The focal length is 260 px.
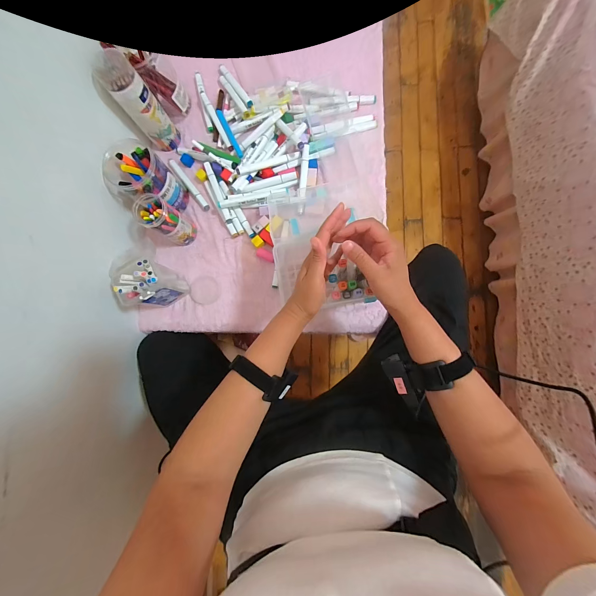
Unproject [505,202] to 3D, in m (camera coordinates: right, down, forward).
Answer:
(0.679, -0.311, 0.862)

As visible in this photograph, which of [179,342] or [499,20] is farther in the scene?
[499,20]

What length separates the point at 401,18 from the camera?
1.182m

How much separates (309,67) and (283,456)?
0.825m

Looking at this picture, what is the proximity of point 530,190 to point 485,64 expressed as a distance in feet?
2.092

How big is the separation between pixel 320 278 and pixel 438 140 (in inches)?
44.81

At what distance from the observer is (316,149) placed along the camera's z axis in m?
0.582

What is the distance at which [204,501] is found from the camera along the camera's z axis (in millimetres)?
274

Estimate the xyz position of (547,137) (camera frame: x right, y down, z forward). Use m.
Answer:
(0.690, -0.444, 0.728)

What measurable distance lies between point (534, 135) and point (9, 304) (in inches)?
49.03

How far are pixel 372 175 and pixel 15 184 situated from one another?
0.610 m

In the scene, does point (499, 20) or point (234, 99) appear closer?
point (234, 99)

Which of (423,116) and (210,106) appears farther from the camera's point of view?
(423,116)

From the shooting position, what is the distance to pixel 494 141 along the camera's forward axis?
0.934m

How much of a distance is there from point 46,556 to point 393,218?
48.34 inches

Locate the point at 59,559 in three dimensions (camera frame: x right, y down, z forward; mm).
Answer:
(-379, 416, 418)

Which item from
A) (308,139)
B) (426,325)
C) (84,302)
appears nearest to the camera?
(426,325)

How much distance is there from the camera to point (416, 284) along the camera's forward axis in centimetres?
50.6

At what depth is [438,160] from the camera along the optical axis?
42.84 inches

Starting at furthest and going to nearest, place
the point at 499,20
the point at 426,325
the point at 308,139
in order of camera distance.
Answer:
the point at 499,20 > the point at 308,139 > the point at 426,325

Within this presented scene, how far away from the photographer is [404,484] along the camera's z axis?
32.6cm

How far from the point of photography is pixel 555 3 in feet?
2.410

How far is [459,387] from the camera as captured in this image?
319mm
